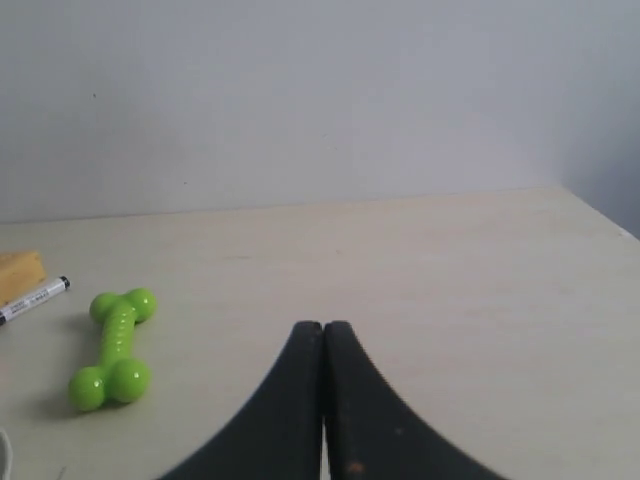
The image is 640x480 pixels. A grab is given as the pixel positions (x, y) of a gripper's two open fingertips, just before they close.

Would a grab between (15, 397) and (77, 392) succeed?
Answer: No

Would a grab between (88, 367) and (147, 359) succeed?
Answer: Yes

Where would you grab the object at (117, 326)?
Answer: [[90, 357], [147, 346]]

